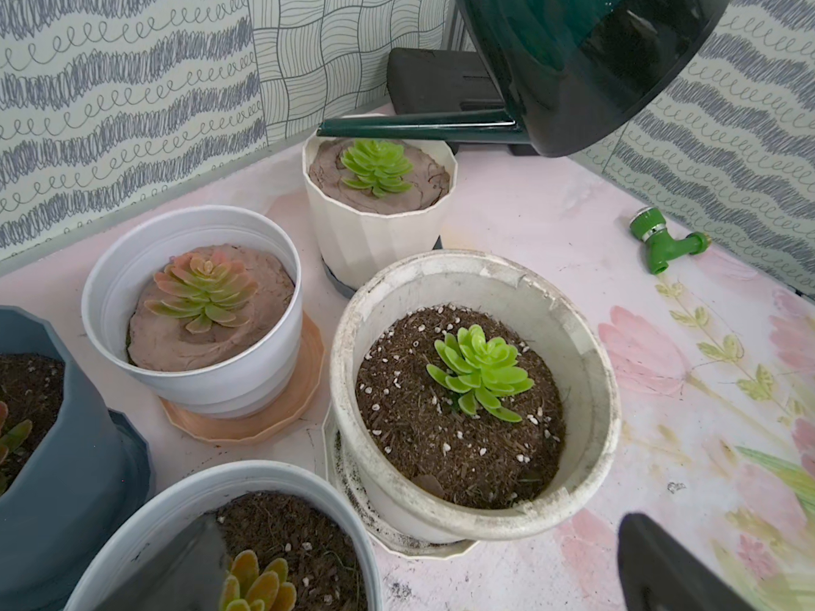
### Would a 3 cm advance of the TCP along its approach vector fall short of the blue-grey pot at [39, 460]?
yes

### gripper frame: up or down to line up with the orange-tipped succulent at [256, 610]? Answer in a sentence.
In the tool frame, the vertical direction toward the orange-tipped succulent at [256, 610] is down.

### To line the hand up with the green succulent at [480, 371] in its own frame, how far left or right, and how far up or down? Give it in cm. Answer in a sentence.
In the gripper frame, pointing the fingers straight at the green succulent at [480, 371] calls for a shift of 3.6 cm right and 5.9 cm down.

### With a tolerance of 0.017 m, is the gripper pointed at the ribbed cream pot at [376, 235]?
no

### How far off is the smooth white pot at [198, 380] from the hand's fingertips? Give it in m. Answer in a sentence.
The gap from the gripper tips to the smooth white pot at [198, 380] is around 0.188 m.

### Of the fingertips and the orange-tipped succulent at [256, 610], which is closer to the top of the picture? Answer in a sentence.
The fingertips are nearer the top of the picture than the orange-tipped succulent at [256, 610].

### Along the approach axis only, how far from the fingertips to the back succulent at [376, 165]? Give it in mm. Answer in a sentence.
The approach-axis offset between the TCP and the back succulent at [376, 165] is 304 mm.

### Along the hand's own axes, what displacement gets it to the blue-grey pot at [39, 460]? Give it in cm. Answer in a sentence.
In the end effector's own frame, reaching the blue-grey pot at [39, 460] takes a move of 17.5 cm left, 5.6 cm down and 7.6 cm forward.

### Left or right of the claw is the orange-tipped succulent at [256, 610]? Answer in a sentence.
Relative to the end effector, the orange-tipped succulent at [256, 610] falls on the left.

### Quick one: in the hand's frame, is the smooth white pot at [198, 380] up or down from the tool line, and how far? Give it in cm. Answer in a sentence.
For the arm to point straight at the smooth white pot at [198, 380], its up/down shift in the end effector's frame is 5.3 cm down.

